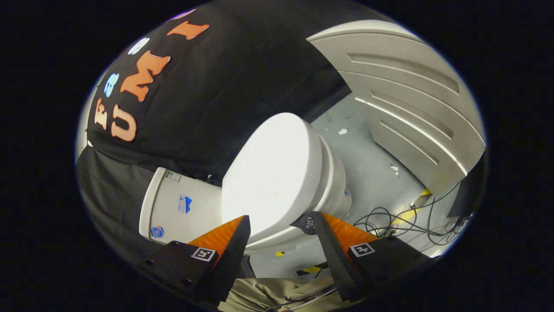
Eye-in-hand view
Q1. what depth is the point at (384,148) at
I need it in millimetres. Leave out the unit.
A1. 603

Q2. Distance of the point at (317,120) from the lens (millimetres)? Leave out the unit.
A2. 1082

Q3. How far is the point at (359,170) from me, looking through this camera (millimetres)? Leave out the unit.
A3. 661

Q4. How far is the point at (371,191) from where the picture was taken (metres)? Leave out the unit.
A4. 0.561

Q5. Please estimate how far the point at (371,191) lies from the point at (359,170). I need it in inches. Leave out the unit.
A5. 6.0

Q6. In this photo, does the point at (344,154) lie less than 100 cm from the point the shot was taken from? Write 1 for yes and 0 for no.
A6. 1

